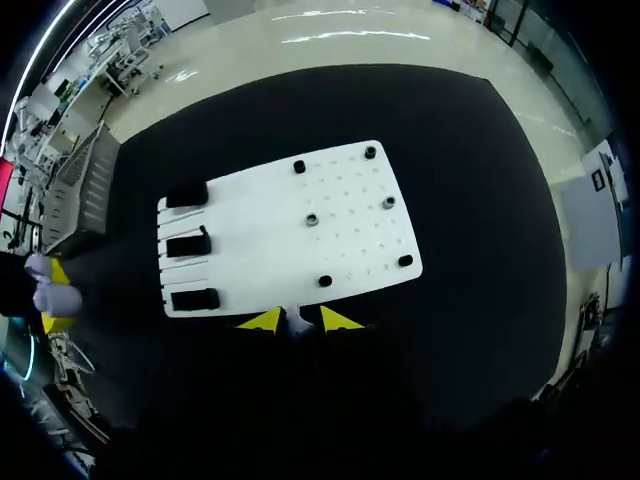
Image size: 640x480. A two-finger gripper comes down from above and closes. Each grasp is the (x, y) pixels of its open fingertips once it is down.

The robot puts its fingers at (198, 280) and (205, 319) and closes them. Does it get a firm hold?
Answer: Yes

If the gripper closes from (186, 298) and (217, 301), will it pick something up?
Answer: No

